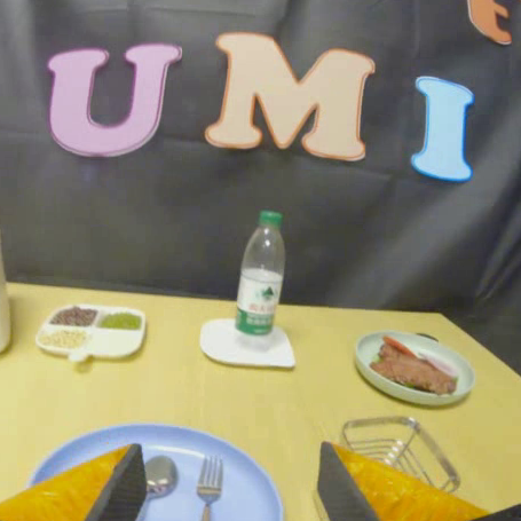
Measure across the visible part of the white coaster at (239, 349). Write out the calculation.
Physical span: about 14.3 cm
Edge pixels: (200, 338), (290, 345)
Apparent span = sqrt((290 - 200)^2 + (345 - 338)^2) = 90 px
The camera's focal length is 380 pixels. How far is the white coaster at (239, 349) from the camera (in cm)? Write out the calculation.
Depth = focal length * physical span / apparent span = 380 * 14.3 / 90 = 60.4 cm
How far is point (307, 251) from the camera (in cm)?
81.5
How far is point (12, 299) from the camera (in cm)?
63.2
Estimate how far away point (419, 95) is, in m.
0.660
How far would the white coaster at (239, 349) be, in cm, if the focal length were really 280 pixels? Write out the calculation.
Depth = focal length * physical span / apparent span = 280 * 14.3 / 90 = 44.5 cm
